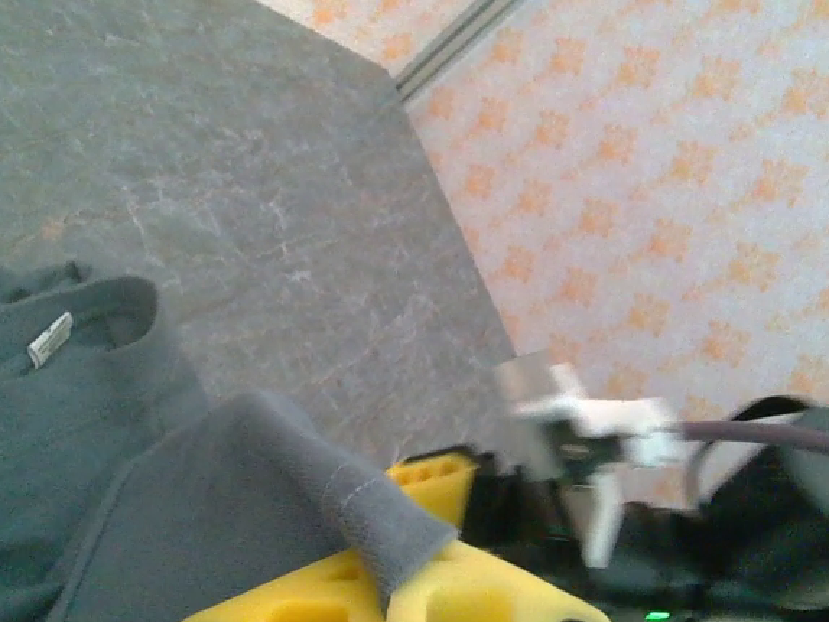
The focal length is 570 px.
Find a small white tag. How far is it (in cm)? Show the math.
Pixel: (55, 335)
Opposite edges: (31, 359), (72, 318)
Span in the image = sqrt((72 - 31)^2 + (359 - 318)^2) = 58 px
Physical span: about 2.5 cm
Depth = focal length * physical span / span in the image = 570 * 2.5 / 58 = 24.6 cm
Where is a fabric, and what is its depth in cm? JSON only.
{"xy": [26, 443], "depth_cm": 23.1}
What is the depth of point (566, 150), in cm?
76.2
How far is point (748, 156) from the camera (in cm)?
63.9
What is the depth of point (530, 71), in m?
0.79
